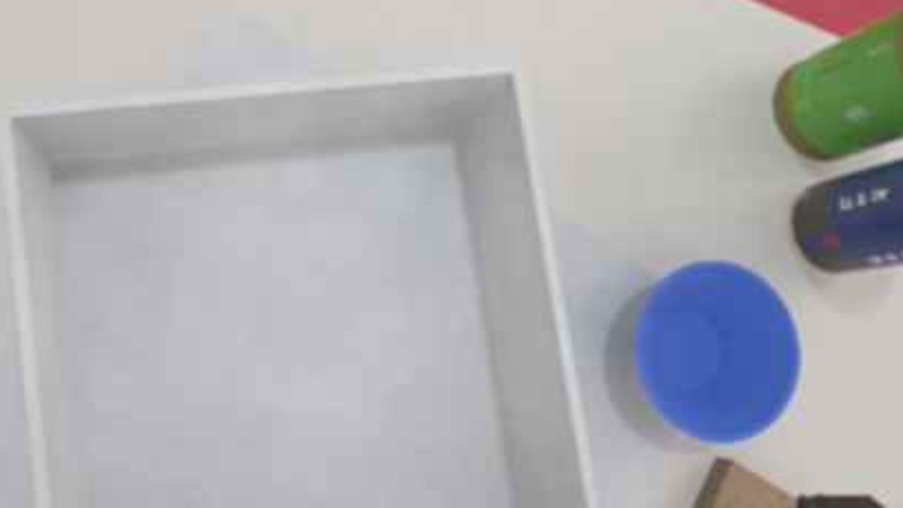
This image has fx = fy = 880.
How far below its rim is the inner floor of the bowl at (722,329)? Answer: 3.2cm.
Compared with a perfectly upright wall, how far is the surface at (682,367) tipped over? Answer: 90 degrees.
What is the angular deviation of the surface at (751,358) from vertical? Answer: 34 degrees.
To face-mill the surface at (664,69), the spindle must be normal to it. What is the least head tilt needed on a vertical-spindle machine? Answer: 0 degrees.
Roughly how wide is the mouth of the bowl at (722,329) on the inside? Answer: 8.3cm.
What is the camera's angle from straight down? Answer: 17 degrees.
